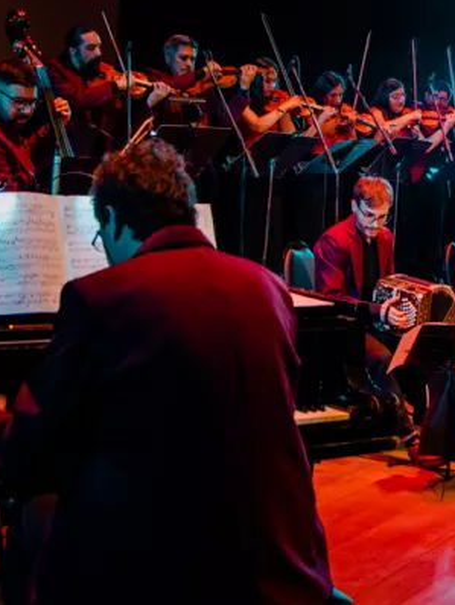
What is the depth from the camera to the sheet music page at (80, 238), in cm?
261.3
